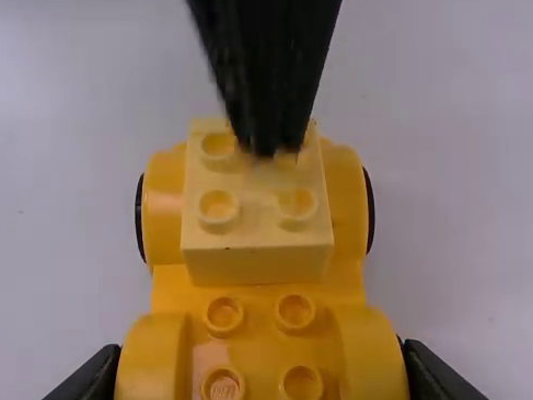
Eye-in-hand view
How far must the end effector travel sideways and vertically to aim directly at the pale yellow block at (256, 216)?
Left 2mm and up 34mm.
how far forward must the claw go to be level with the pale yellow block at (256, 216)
8mm.
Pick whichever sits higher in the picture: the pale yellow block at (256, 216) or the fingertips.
The pale yellow block at (256, 216).
